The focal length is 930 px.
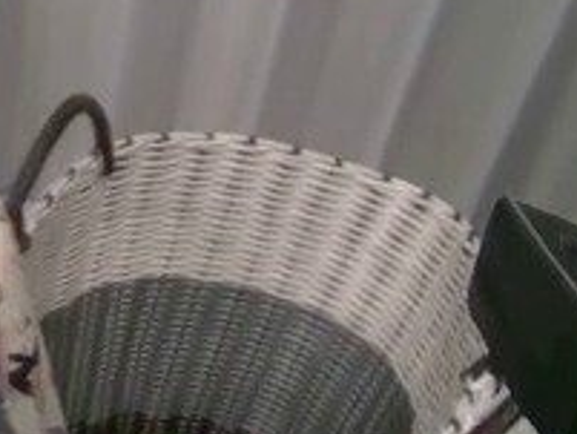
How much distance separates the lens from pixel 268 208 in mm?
815

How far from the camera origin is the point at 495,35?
1455 millimetres

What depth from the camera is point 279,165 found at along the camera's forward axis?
798 mm

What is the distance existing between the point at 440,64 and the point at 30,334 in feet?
3.47

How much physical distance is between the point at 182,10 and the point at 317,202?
1.890 feet

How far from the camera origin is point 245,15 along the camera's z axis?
131.6 centimetres

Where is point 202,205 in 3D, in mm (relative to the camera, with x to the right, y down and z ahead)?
(-74, -10, 788)

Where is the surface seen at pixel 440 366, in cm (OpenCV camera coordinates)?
(11.2, 11.5, 75.9)

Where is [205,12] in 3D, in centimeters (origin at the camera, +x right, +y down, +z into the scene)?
(-12.0, -28.6, 132.1)

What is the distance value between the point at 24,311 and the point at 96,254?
235 millimetres

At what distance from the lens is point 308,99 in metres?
1.42

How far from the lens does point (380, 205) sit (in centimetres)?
83.2

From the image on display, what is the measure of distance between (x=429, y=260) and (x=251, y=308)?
0.525 ft

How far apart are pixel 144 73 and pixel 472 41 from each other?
0.47 metres

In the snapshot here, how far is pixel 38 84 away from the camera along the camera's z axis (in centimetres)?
130.6

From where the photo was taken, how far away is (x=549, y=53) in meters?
1.52

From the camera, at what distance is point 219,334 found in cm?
86.4
